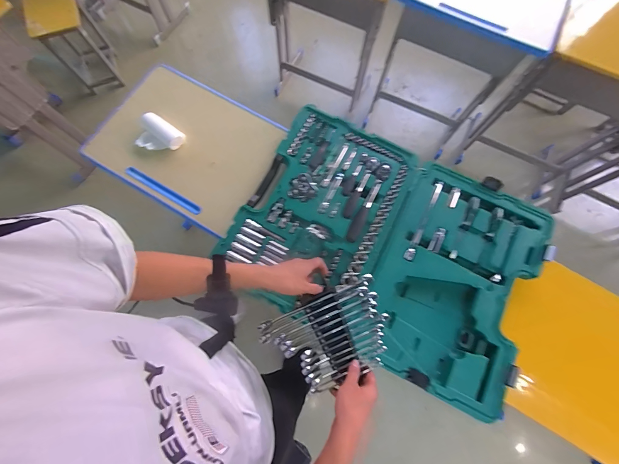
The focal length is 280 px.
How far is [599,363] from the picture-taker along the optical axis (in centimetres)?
82.4

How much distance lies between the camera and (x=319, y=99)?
5.556 feet

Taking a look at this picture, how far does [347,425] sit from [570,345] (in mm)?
896

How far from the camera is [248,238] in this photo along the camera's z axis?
2.352ft

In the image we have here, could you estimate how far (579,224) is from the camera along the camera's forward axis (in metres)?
1.607

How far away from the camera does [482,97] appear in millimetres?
1306

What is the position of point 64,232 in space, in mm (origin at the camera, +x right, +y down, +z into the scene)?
(-275, 1, 316)

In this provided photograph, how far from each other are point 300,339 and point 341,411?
0.138m

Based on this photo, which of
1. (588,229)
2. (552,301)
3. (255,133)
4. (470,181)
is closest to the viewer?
(470,181)

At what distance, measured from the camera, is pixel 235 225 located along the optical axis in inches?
28.07

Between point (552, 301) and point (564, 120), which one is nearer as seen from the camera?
point (552, 301)

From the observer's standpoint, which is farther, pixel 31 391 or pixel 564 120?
pixel 564 120

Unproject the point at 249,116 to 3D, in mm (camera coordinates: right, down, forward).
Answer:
(-189, -361, 882)

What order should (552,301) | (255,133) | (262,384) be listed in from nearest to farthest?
(262,384), (255,133), (552,301)

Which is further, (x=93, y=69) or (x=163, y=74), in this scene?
(x=93, y=69)

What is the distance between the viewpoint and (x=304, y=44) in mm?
1847

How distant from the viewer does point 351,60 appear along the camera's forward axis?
6.119 ft

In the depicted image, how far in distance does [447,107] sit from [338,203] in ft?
4.997

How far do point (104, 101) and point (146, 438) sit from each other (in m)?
1.957

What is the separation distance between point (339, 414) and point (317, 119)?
2.343 ft

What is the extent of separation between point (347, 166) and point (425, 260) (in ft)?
1.065

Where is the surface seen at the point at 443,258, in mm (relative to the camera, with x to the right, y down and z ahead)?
(343, 69, 722)

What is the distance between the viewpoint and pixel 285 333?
0.536 m
